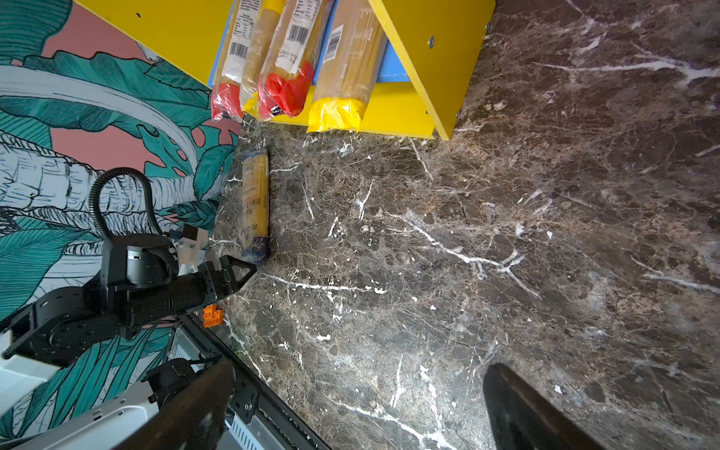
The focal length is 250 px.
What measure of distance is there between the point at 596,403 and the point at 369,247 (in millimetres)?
312

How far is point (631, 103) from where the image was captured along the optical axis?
278mm

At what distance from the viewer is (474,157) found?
35.8 cm

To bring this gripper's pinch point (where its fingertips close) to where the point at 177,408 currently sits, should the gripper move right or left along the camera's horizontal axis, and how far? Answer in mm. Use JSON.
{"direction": "left", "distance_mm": 50}

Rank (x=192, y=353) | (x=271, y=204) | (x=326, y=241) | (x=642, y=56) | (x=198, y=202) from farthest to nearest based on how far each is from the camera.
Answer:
(x=198, y=202)
(x=192, y=353)
(x=271, y=204)
(x=326, y=241)
(x=642, y=56)

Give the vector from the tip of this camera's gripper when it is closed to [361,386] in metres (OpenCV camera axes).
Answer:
(0.007, 0.175, 0.297)

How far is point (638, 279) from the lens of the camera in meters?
0.25

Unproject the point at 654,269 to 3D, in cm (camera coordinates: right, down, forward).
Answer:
(29.5, 3.4, 24.8)

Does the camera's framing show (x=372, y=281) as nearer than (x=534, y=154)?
No

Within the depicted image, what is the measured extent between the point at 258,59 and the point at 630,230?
501mm

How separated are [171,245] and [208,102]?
1.612ft

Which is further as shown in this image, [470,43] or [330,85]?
[470,43]

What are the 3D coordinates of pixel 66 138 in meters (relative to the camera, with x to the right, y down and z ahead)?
(-0.579, -0.172, 0.502)

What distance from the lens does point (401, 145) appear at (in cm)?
42.5

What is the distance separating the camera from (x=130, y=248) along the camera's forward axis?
33.2 cm

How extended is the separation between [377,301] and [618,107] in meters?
0.37

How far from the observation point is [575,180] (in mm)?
293

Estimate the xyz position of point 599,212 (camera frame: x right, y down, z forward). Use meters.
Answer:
(0.268, -0.020, 0.278)

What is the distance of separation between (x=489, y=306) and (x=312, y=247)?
315 millimetres

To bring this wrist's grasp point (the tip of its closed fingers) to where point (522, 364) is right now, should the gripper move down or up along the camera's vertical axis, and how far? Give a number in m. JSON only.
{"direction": "down", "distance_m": 0.093}

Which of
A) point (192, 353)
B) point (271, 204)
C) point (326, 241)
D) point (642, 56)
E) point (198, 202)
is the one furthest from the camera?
point (198, 202)

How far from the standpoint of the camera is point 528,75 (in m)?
0.34

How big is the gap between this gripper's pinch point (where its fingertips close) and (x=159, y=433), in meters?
0.06

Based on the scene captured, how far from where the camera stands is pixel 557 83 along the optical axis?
1.047ft

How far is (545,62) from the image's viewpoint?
33.0 centimetres

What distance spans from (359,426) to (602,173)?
44.4 centimetres

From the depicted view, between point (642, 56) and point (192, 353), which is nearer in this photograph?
point (642, 56)
